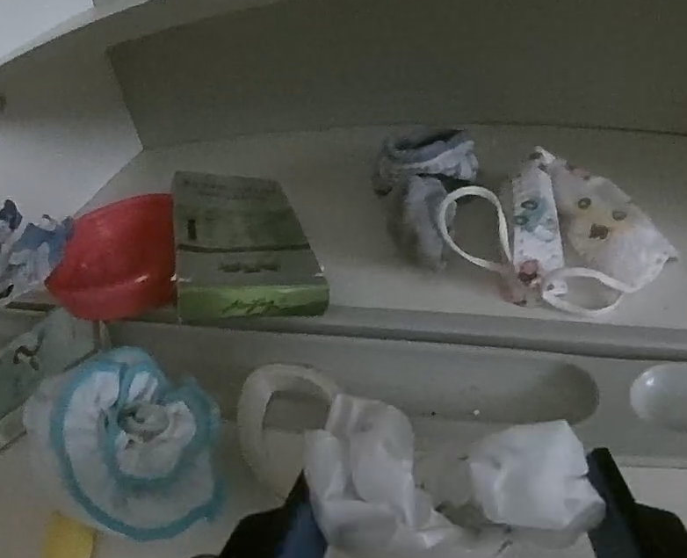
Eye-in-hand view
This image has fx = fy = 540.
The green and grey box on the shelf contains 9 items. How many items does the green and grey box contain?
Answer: The green and grey box contains 9 items.
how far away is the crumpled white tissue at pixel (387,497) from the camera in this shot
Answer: about 3.8 inches
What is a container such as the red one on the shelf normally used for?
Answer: Holding or storing things
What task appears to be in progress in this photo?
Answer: Picking up a crumpled white item
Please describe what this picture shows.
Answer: A gripper with dark jaws is at a crumpled white item below a pale shelf that holds a red container, a green and grey box, a bundle of grey-blue fabric and a patterned item with white loops.
